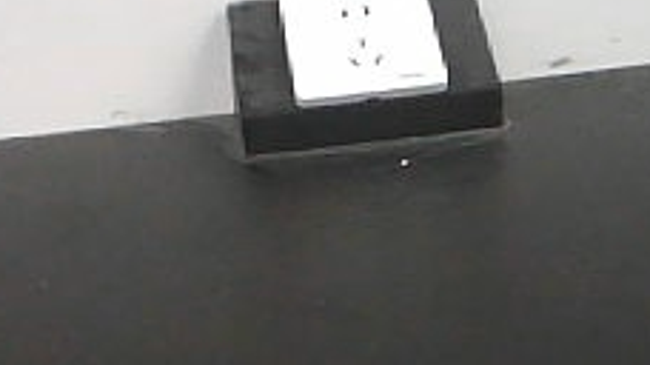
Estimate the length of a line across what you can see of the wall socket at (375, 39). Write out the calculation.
Real size ~ 8.6 cm
Opposite edges: (287, 50), (437, 32)
Apparent size = sqrt((437 - 287)**2 + (50 - 32)**2) = 151 px
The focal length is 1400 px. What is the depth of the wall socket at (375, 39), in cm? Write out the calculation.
Distance from the camera = focal length * real size / apparent size = 1400 * 8.6 / 151 = 79.7 cm
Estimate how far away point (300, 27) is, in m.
0.80
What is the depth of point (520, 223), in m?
0.65
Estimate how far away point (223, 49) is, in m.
0.85
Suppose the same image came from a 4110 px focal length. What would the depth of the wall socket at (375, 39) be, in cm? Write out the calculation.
Distance from the camera = focal length * real size / apparent size = 4110 * 8.6 / 151 = 234.1 cm
